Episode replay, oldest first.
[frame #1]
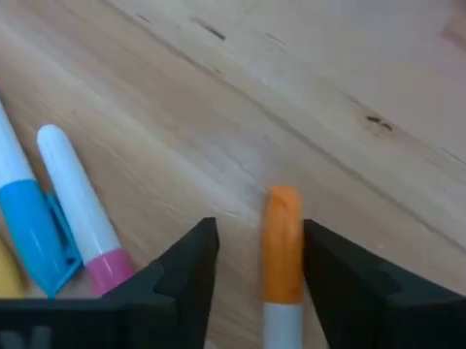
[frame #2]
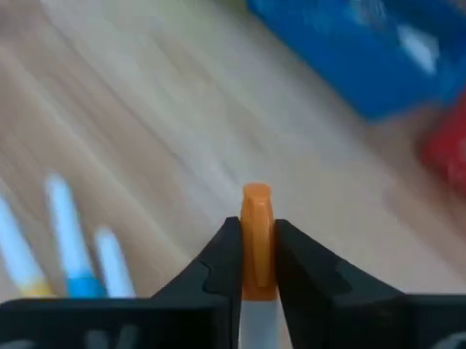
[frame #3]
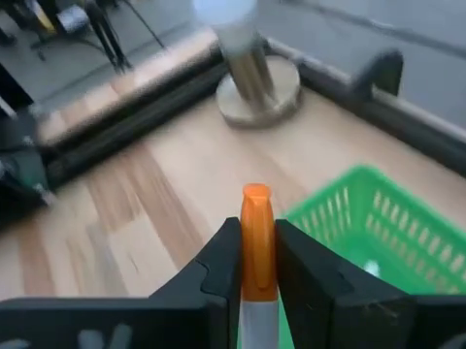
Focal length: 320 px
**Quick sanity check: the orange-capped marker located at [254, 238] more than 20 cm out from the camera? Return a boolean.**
False

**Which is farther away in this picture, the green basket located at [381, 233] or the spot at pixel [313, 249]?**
The green basket located at [381, 233].

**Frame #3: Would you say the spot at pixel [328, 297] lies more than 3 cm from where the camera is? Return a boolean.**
True

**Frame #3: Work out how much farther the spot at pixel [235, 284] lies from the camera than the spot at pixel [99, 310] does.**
3.6 cm.

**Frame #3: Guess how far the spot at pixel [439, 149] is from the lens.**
26.2 cm.

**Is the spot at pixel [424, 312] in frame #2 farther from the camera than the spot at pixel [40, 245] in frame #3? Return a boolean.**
False

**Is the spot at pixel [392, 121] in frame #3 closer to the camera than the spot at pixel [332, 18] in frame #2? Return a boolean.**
False

